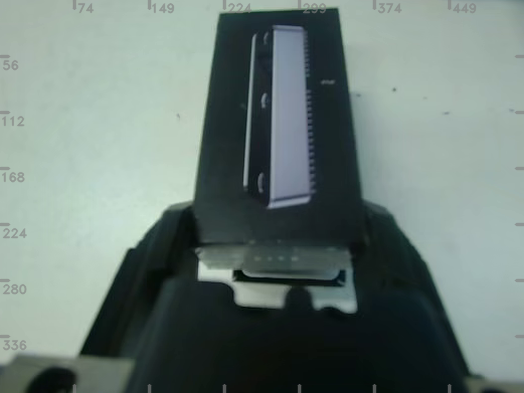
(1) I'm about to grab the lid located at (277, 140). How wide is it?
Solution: around 5.3 cm
